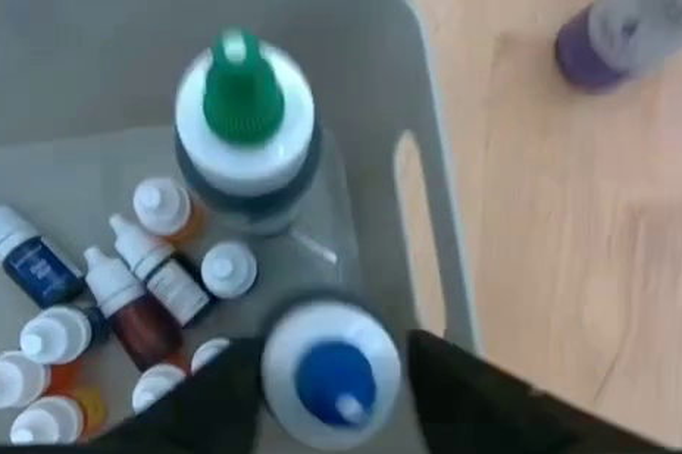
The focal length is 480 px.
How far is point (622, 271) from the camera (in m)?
0.20
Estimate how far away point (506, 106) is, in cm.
19.9
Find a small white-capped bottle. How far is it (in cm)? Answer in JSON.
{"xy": [231, 266], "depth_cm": 16.0}
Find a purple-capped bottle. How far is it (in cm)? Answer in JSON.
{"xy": [622, 34], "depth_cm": 16.8}
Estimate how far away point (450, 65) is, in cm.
19.8
